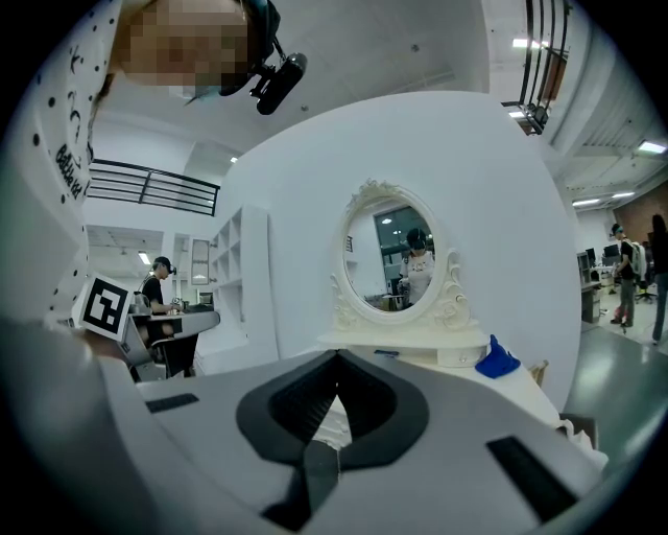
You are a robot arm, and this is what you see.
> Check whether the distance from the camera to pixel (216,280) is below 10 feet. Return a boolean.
true
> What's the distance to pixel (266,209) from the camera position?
approx. 4.6 feet
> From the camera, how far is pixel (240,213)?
approx. 4.1 feet
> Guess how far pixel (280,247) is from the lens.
approx. 4.1 feet
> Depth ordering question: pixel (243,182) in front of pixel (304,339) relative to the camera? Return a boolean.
false
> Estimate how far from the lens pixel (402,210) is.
approx. 2.3 feet
